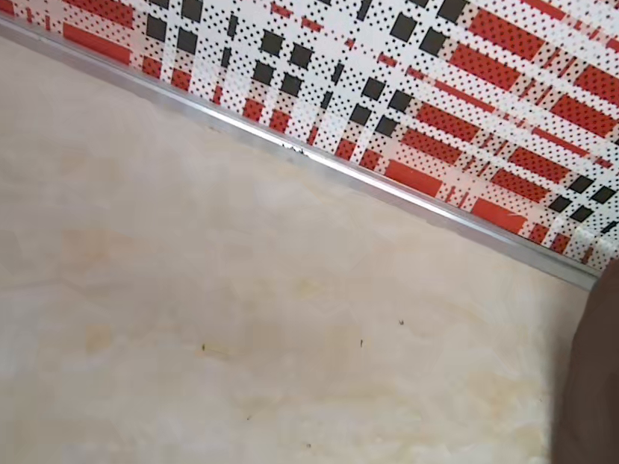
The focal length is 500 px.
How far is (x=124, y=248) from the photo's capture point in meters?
0.392

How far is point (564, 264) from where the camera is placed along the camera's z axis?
1.962 feet

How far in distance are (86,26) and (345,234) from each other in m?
0.325

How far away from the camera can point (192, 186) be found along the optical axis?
1.478 feet

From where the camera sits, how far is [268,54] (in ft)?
1.704

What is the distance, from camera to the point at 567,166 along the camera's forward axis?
54.7 cm

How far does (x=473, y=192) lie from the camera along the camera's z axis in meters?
0.591

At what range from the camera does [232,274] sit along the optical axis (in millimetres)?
411

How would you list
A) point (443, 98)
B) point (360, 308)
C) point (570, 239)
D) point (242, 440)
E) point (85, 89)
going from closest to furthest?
point (242, 440) → point (360, 308) → point (85, 89) → point (443, 98) → point (570, 239)

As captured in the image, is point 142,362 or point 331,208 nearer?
point 142,362

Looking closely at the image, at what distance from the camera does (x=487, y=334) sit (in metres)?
0.465

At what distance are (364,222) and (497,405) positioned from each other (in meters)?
0.200

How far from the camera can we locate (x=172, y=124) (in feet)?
1.599

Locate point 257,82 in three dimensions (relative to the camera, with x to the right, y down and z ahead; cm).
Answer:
(-5.3, -14.5, 54.2)

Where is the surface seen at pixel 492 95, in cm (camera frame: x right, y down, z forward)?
(18.5, -12.7, 50.6)

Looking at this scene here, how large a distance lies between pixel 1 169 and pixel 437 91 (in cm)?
39.3

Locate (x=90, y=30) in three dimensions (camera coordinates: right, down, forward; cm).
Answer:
(-21.8, -18.8, 53.0)

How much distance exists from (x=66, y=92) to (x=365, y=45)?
0.907 feet

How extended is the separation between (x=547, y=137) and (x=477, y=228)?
122 millimetres

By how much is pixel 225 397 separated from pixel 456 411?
0.192 metres

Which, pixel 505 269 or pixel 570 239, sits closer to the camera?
pixel 505 269

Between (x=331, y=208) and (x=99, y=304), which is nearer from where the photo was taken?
(x=99, y=304)

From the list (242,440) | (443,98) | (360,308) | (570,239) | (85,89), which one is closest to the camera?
(242,440)
